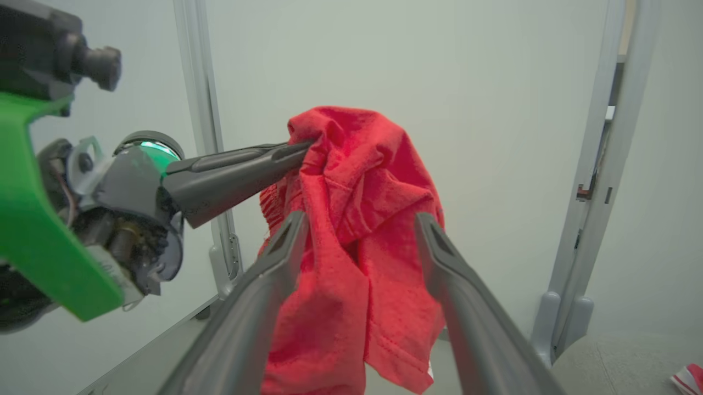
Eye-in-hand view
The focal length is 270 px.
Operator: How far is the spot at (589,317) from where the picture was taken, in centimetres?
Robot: The spot at (589,317) sits about 59 cm away.
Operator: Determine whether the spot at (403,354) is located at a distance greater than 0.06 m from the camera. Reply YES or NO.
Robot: YES
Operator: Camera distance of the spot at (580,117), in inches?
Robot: The spot at (580,117) sits about 20 in away.
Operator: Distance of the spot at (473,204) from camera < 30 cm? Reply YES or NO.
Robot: NO
